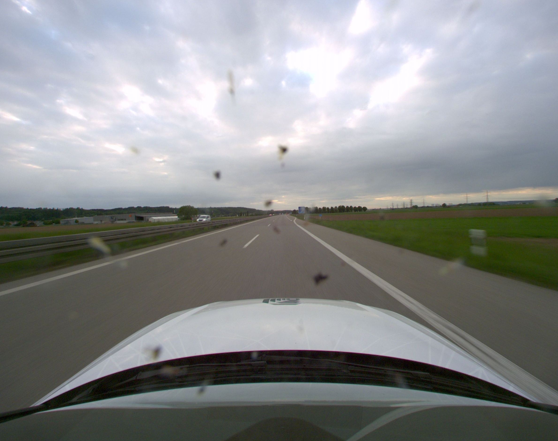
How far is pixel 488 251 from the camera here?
6.37m

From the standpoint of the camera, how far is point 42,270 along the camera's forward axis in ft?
21.2

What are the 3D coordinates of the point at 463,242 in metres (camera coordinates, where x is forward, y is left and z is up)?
(7.80, -6.27, -0.74)

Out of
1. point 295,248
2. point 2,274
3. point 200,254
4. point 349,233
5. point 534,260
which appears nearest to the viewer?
point 534,260

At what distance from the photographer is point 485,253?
6407mm

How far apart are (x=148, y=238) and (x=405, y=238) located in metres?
13.1

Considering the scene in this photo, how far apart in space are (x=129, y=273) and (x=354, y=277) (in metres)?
5.74

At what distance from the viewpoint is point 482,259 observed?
6224 mm

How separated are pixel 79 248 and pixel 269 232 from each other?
12.6 metres

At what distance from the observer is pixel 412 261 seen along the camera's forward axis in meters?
7.04

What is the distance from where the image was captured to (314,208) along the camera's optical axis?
130 feet

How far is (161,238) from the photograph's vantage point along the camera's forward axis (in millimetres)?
14107

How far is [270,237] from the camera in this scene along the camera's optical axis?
48.5 feet

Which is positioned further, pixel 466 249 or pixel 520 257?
pixel 466 249

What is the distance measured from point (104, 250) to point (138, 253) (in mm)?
1858

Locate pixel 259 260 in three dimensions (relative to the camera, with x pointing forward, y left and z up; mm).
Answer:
(7425, 630, -1275)

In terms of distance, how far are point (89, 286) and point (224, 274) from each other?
2825mm

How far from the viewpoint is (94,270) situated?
634cm

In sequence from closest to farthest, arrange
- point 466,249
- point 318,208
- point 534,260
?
point 534,260, point 466,249, point 318,208

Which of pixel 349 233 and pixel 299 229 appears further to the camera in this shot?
pixel 299 229

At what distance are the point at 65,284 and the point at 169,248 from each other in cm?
544

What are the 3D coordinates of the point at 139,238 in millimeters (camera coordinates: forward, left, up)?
(11147, 6836, -848)

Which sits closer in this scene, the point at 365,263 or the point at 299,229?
the point at 365,263
